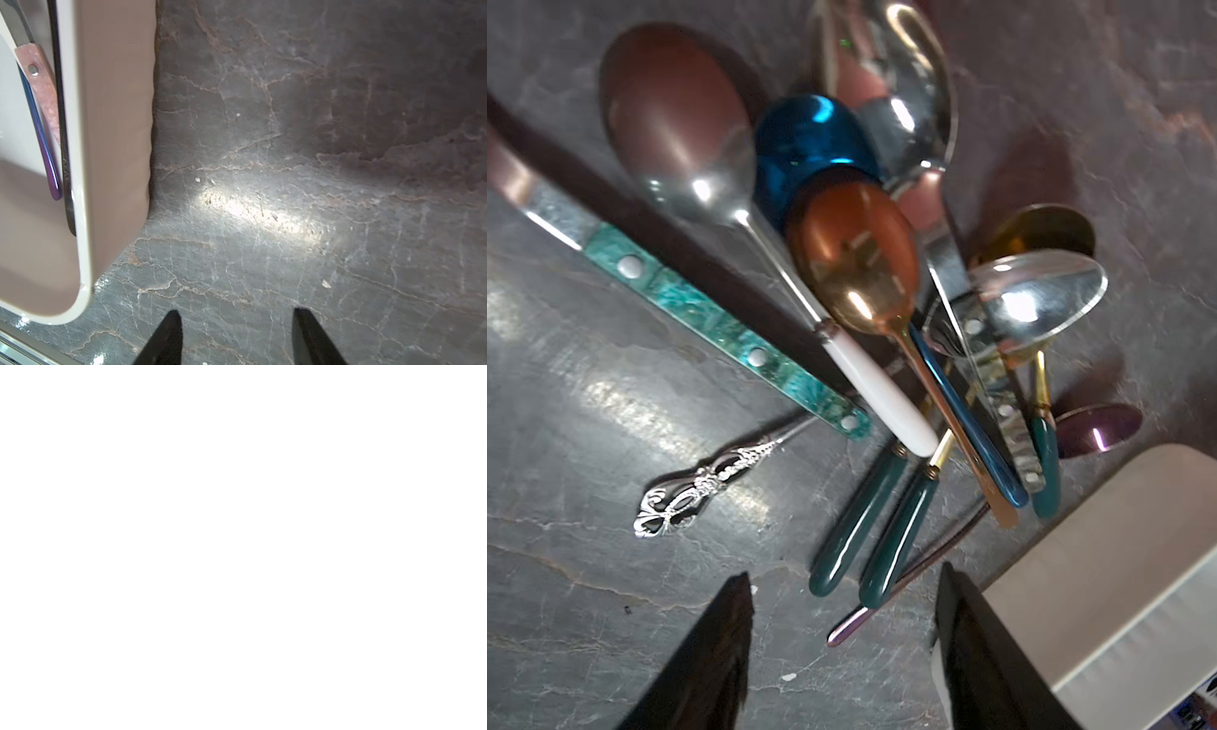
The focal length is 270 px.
- How far left or right should I steer the arm to line up with the box seen at x=107, y=107 (cm)?
- 5.2 centimetres left, roughly.
- How far is the box seen at x=107, y=107 displaced vertically from the end effector's aim, in the end effector frame (cm)?
- You need 6.4 centimetres up.
- What is the projected distance from the fingertips to the box seen at x=107, y=107 along the approach direction (cm)?
- I'd say 4.3 centimetres.
